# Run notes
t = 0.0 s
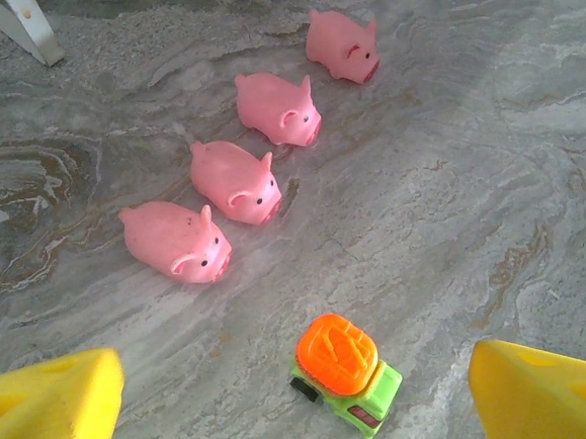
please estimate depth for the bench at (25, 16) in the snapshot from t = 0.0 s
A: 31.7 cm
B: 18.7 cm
B
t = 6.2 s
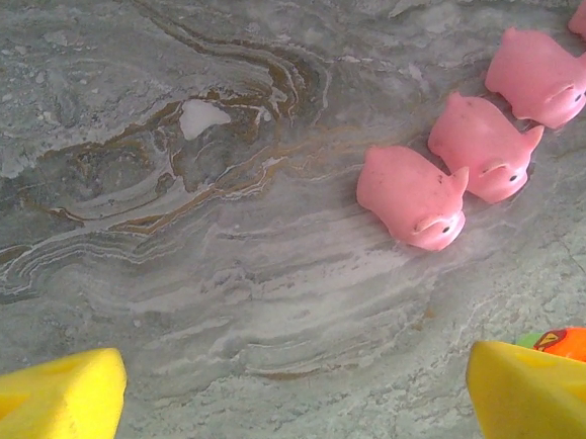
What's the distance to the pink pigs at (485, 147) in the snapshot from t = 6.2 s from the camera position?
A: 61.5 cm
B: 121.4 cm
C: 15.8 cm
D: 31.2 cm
C
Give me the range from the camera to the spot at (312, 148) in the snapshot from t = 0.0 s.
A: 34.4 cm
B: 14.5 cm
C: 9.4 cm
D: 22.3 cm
D
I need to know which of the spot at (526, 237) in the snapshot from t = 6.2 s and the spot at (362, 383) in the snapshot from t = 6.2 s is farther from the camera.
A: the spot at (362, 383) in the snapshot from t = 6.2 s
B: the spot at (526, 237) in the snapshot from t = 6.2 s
B
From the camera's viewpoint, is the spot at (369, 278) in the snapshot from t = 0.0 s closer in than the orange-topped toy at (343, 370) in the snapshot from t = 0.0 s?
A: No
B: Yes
A
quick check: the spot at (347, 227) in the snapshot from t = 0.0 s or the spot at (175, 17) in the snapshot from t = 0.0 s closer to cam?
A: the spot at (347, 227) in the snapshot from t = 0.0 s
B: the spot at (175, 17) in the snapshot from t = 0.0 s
A
